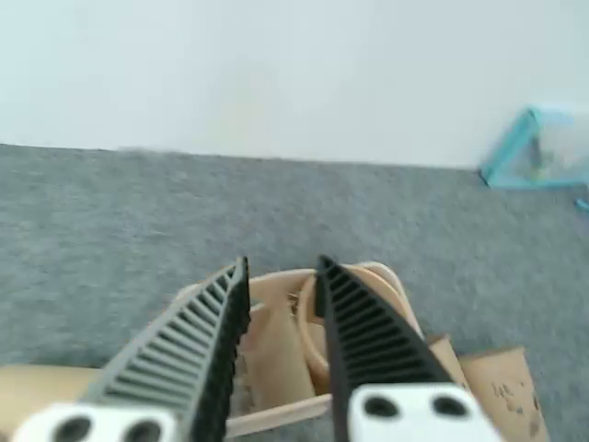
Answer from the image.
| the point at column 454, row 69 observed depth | 47.4 cm |
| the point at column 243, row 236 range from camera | 45.9 cm |
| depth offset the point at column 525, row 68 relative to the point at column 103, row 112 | 7.5 cm |
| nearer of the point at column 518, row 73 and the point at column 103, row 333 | the point at column 103, row 333 |
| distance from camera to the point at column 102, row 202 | 43.5 cm |
